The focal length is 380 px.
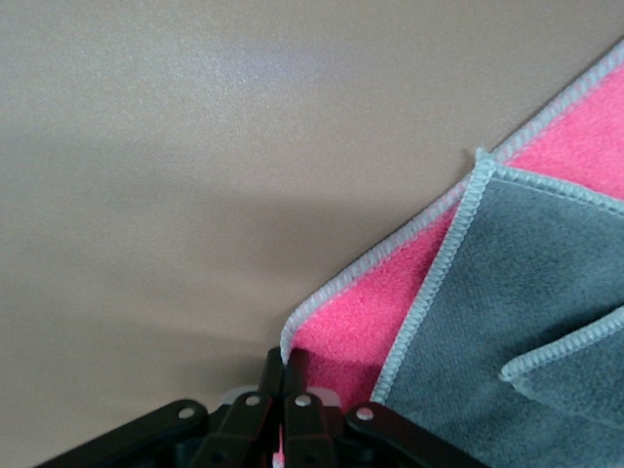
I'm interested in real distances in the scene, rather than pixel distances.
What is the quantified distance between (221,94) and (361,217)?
7.0 cm

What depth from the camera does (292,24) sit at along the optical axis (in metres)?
0.134

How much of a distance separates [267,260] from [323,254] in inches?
0.87

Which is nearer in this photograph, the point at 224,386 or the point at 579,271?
the point at 579,271

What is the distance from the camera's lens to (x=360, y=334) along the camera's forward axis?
151 millimetres

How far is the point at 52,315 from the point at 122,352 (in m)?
0.033

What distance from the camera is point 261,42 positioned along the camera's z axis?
0.445ft

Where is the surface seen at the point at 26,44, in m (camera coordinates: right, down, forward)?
(-0.106, -0.070, 0.138)

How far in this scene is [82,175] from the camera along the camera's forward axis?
14.6cm

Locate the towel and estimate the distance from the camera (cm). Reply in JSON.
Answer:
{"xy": [507, 283], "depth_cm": 14.3}

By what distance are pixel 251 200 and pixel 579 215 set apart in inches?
4.82

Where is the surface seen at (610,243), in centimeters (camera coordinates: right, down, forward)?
(11.0, 0.3, 13.8)

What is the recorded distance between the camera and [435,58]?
0.135 metres

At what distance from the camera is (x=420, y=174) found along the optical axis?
142 millimetres

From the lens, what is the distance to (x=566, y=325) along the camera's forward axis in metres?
0.145

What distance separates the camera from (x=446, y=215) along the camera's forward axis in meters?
0.143
